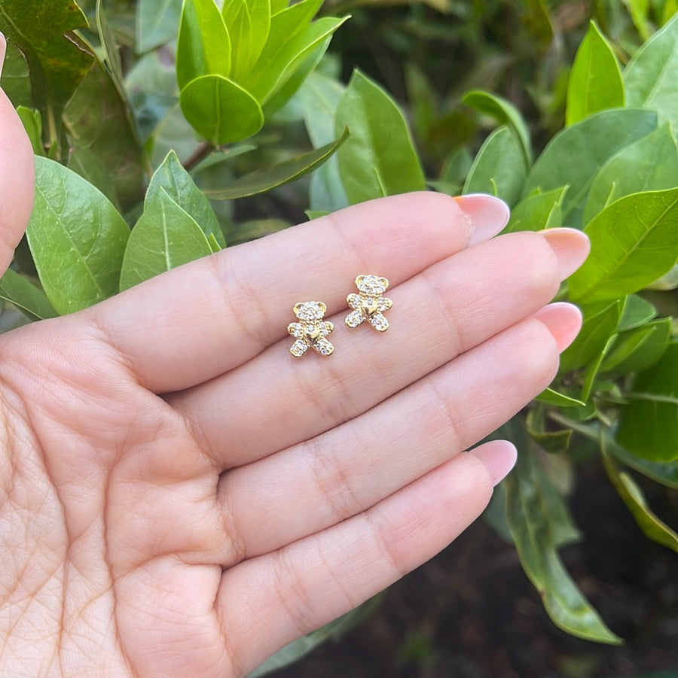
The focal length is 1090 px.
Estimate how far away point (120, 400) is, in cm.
21.7
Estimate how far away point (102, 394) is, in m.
0.217
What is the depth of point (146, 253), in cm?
21.2
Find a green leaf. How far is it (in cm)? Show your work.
Position in the image: (543, 545)
Endpoints: (511, 436), (588, 639)
Size in pixels = sqrt((588 - 511)^2 + (639 - 436)^2) = 217 px
Real size: about 4.9 cm
Distance from the camera = focal length * real size / size in pixels = 1090 * 4.9 / 217 = 24.6 cm
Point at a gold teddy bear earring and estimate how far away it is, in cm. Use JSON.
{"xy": [369, 303], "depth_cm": 21.9}
